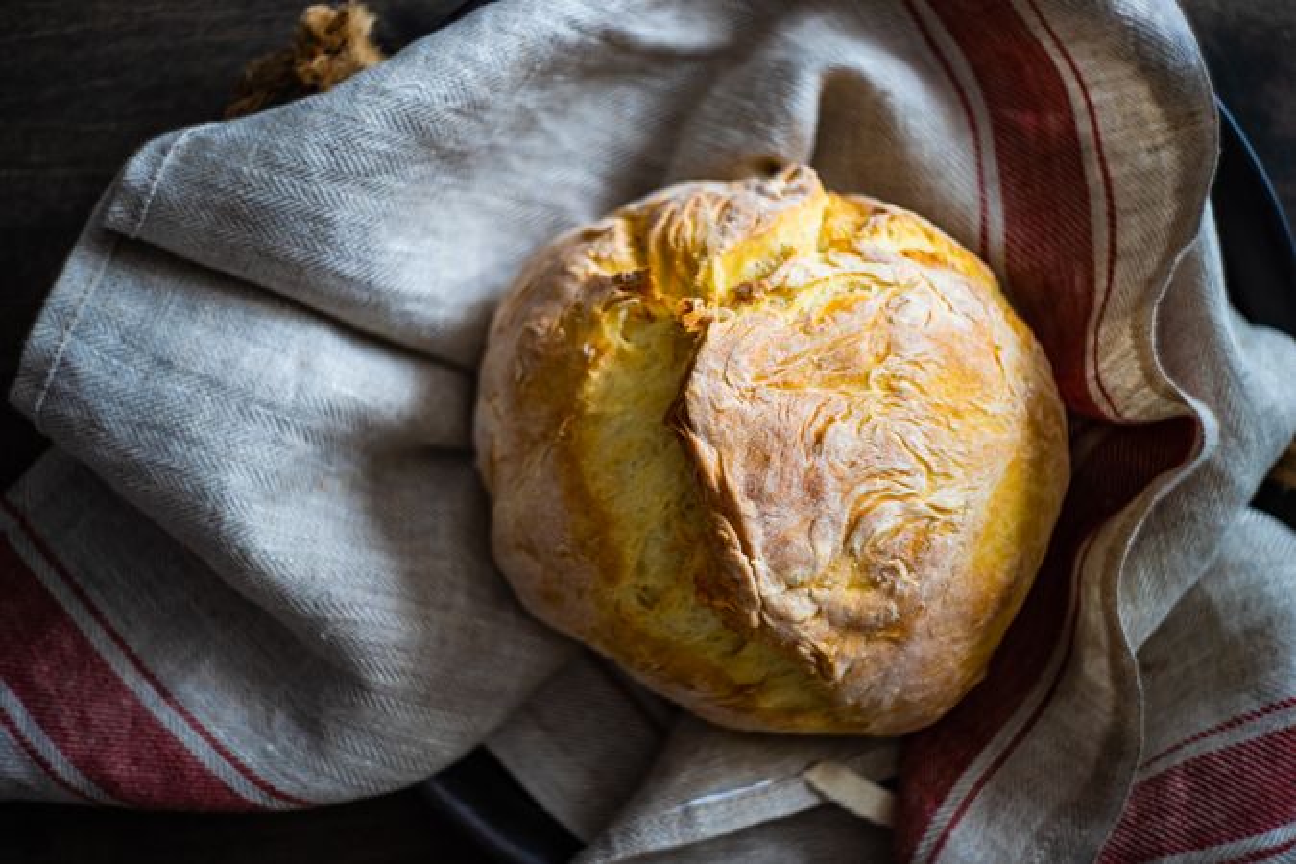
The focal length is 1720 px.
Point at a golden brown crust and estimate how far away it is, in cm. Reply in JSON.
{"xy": [770, 456], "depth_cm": 52.9}
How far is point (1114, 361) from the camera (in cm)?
58.3
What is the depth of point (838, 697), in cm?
55.4
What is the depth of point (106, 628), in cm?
60.6
